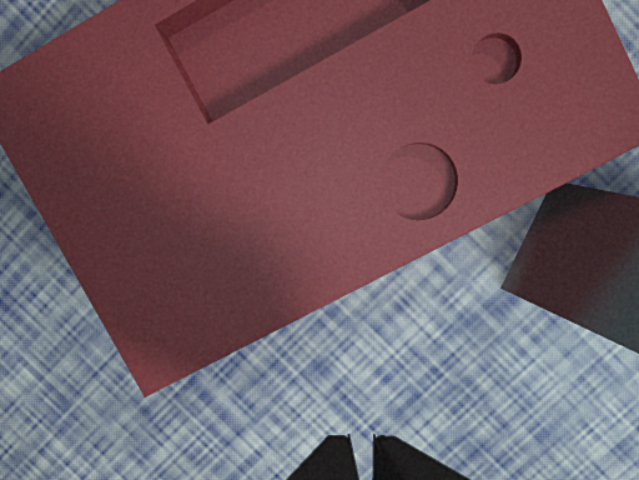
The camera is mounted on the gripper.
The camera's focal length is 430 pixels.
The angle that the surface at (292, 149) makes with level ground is 0°.
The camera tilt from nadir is 6°.
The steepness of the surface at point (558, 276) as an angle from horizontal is 57°.
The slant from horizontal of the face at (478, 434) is 0°.
